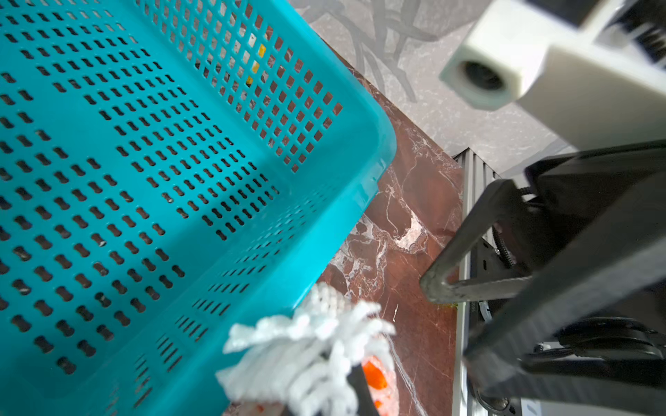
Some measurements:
Looking at the wrist feed, should the fingers be moved up or down to point at the blue basket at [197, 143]? Format: JSON
Answer:
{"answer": "up"}
how far is the blue basket in front of gripper along the direction its pointing
Use centimetres. Format: JSON
Answer:
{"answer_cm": 14.2}
Is the blue basket positioned to the left or right of the gripper in this frame? Format: JSON
Answer:
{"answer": "left"}
